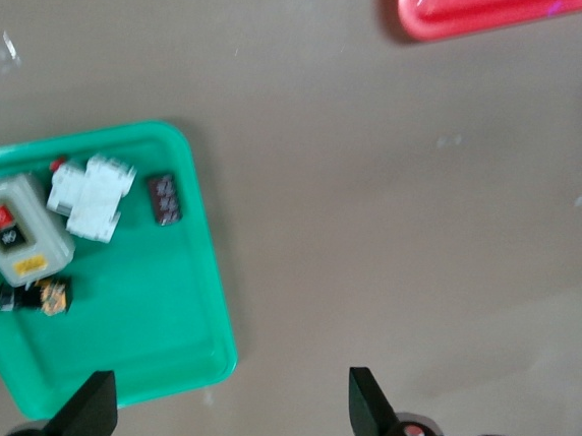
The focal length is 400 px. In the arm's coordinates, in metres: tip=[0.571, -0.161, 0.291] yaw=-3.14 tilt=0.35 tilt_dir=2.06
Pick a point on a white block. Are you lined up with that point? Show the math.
White block: pixel (91, 195)
Going straight down, the gripper lands at: (204, 181)
Offset right in the picture ≈ -0.111 m
Offset up in the picture ≈ 0.003 m
Picture right, in the arm's axes = (cos(yaw), sin(yaw)) = (cos(-3.14), sin(-3.14)) = (-1.000, -0.002)
Picture up, in the arm's axes = (-sin(yaw), cos(yaw)) = (0.002, -1.000)
Move = offset right · picture right + offset up · picture up = -0.111 · (-1.000, -0.002) + 0.003 · (0.002, -1.000) = (0.111, -0.003) m
Goal = tip + move = (0.571, -0.161) + (0.111, -0.003) = (0.682, -0.164) m
Distance to move = √(0.111² + (-0.003)²) = 0.111 m
Lined up (within 0.02 m)? 0.111 ≥ 0.02, so no
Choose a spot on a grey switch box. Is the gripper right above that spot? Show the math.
Grey switch box: pixel (14, 231)
Going straight down, the gripper lands at: (204, 181)
Offset right in the picture ≈ -0.181 m
Offset up in the picture ≈ -0.021 m
Picture right, in the arm's axes = (cos(yaw), sin(yaw)) = (cos(-3.14), sin(-3.14)) = (-1.000, -0.002)
Picture up, in the arm's axes = (-sin(yaw), cos(yaw)) = (0.002, -1.000)
Move = offset right · picture right + offset up · picture up = -0.181 · (-1.000, -0.002) + (-0.021) · (0.002, -1.000) = (0.181, 0.021) m
Goal = tip + move = (0.571, -0.161) + (0.181, 0.021) = (0.752, -0.140) m
Distance to move = √(0.181² + 0.021²) = 0.182 m
Lined up (within 0.02 m)? 0.182 ≥ 0.02, so no
